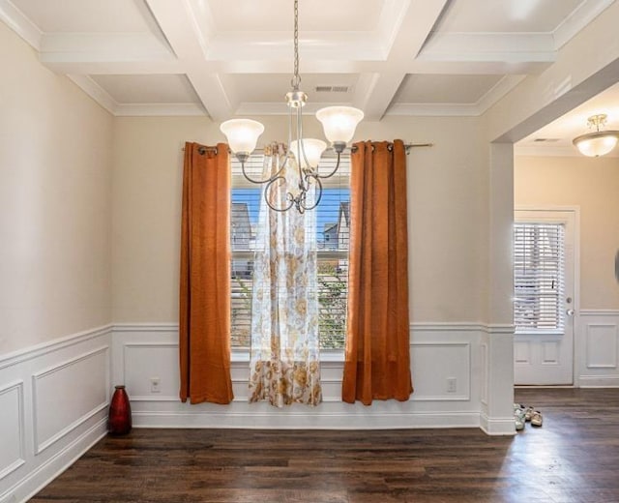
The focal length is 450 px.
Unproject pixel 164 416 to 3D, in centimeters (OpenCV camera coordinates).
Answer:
(-124, 141, 384)

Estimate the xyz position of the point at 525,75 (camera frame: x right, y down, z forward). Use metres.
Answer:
(1.51, -1.22, 3.12)

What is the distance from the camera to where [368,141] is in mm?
3828

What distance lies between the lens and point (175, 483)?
2.89 m

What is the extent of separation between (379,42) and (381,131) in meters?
1.24

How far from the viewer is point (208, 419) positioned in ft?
12.6

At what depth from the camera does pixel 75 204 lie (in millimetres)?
3244

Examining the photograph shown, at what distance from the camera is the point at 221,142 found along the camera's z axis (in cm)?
390

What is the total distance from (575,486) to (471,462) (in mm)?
641

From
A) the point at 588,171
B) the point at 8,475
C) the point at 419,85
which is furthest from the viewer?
the point at 588,171

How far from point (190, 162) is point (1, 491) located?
2.55 m

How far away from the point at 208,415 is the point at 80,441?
3.23 ft

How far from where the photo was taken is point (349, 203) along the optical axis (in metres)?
3.94

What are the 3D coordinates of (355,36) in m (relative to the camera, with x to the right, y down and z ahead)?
(0.28, -1.33, 2.76)

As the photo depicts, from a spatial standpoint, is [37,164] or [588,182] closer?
[37,164]

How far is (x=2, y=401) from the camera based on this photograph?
2473mm

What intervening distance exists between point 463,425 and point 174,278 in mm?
2803

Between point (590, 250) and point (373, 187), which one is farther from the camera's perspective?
point (590, 250)

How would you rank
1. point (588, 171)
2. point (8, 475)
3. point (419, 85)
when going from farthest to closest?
point (588, 171), point (419, 85), point (8, 475)

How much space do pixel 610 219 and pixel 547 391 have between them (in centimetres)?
216

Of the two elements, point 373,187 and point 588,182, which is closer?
point 373,187

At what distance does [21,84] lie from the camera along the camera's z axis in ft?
8.58

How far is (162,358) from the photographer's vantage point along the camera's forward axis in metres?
3.86
